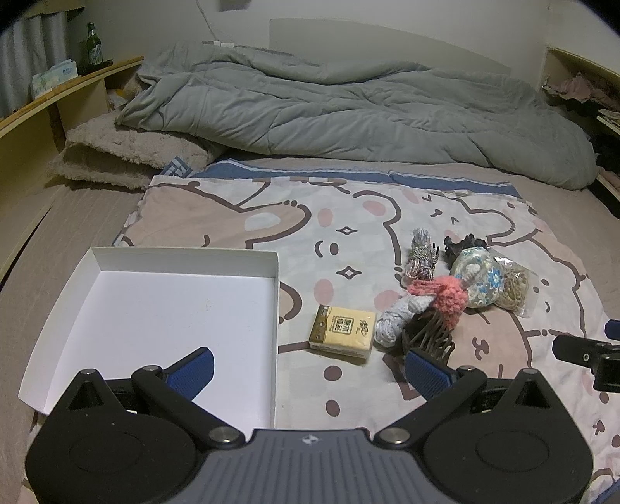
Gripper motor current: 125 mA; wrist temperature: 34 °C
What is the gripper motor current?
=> 125 mA
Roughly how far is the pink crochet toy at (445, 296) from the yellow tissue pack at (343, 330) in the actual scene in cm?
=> Approx. 12 cm.
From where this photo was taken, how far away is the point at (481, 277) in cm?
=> Approx. 38 cm.
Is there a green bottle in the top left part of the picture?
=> Yes, there is.
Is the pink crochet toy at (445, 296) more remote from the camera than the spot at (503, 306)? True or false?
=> False.
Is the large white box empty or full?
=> Empty
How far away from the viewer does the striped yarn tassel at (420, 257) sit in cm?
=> Approx. 43 cm.
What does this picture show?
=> A robot gripper is over a bed with a cartoon-patterned sheet, where an empty white box sits to the left of a yellow packet and a cluster of small items, with a rumpled grey blanket behind.
